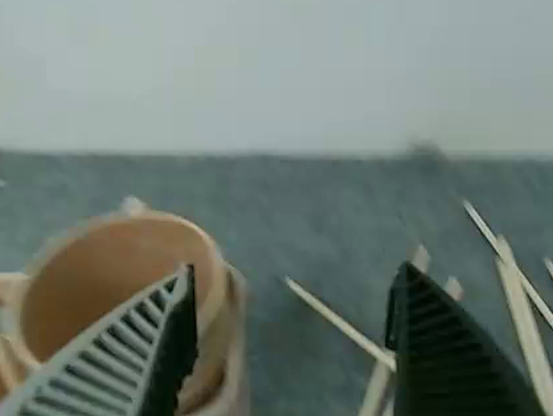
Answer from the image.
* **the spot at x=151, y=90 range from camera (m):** 0.531
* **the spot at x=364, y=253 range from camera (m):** 0.480
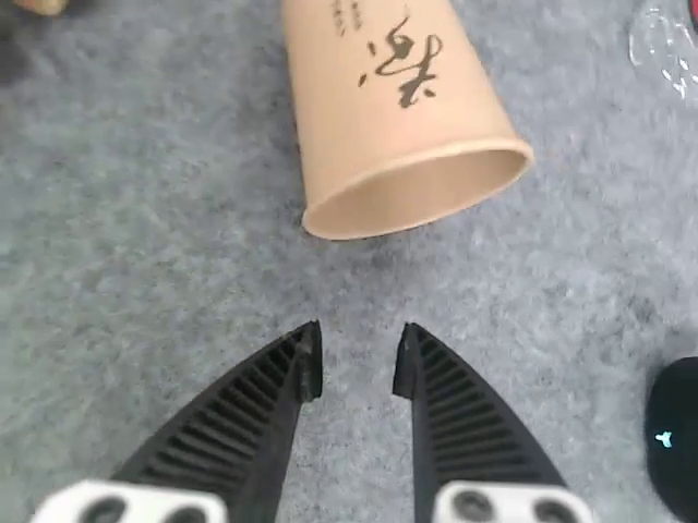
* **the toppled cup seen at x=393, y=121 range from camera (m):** 0.129
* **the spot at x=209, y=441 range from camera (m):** 0.089
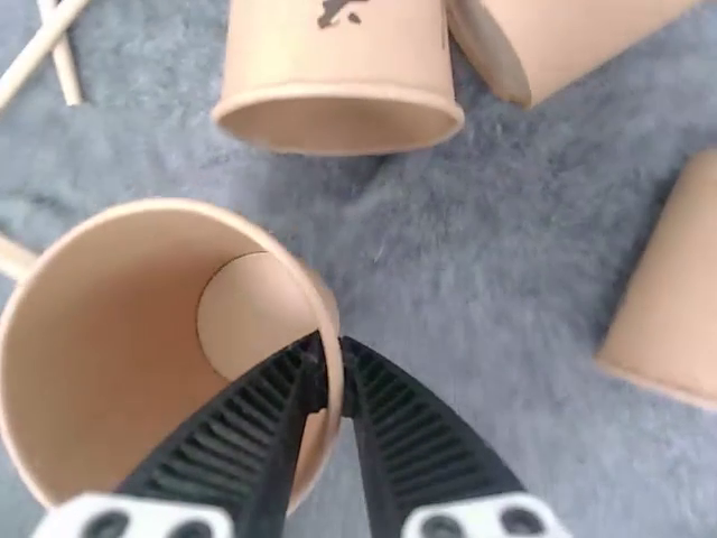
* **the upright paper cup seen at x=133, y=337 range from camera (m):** 0.164
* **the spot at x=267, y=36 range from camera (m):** 0.129
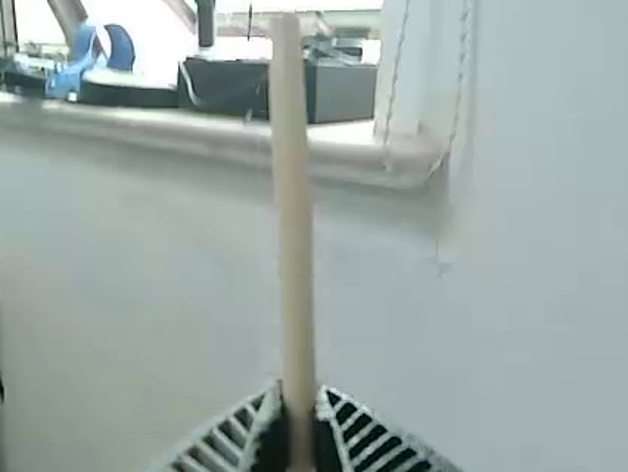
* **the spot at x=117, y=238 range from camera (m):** 0.756
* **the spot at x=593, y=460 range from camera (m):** 0.430
